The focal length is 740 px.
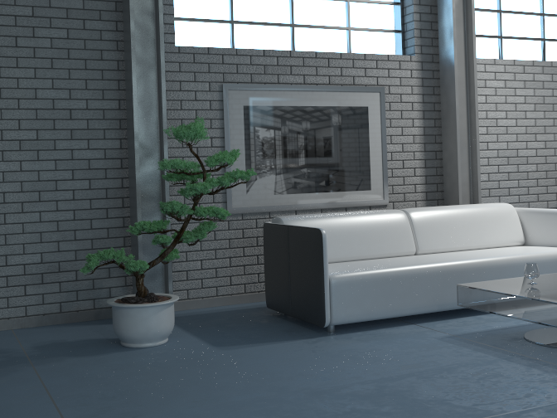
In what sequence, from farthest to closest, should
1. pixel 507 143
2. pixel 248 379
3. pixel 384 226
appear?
pixel 507 143, pixel 384 226, pixel 248 379

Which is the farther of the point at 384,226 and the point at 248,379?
the point at 384,226

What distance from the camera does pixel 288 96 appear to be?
5903 millimetres

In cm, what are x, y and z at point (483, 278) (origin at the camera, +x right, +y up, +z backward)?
(139, -47, -505)

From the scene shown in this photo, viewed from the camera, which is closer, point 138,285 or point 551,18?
point 138,285

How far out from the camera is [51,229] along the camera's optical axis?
16.9 ft

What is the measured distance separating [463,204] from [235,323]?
2497mm

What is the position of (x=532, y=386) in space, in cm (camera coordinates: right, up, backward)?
(115, -80, -341)

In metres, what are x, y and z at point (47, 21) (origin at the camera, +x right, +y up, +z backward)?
(-1.63, 1.32, -5.08)

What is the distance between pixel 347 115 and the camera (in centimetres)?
614

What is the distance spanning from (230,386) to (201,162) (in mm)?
1382

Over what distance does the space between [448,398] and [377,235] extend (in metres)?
2.21

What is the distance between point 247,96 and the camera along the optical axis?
18.8ft

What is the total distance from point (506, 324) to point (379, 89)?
7.88 feet

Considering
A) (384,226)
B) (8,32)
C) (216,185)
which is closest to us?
(216,185)

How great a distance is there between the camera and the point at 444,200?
6487 mm

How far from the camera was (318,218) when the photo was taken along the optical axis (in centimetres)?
525

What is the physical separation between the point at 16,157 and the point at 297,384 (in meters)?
2.69

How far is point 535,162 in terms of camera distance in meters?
7.07

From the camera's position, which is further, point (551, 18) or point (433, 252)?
point (551, 18)

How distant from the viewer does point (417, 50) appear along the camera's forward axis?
645cm

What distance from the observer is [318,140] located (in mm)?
6031

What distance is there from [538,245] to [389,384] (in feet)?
9.36
